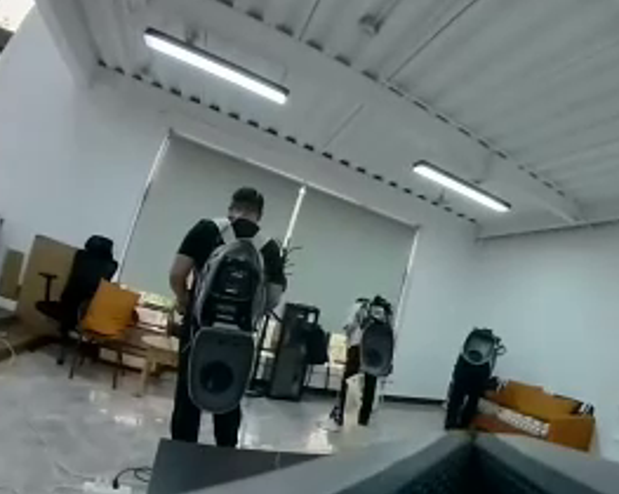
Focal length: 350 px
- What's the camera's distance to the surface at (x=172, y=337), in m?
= 3.81
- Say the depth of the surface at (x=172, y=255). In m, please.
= 4.50
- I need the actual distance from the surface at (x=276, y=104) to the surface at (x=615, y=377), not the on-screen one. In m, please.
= 4.58
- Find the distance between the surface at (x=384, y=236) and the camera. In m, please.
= 5.06
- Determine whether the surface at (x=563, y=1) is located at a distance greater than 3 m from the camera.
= No.
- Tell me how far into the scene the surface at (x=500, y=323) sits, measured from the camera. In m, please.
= 4.14
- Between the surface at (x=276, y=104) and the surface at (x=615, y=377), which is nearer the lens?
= surface at (x=615, y=377)
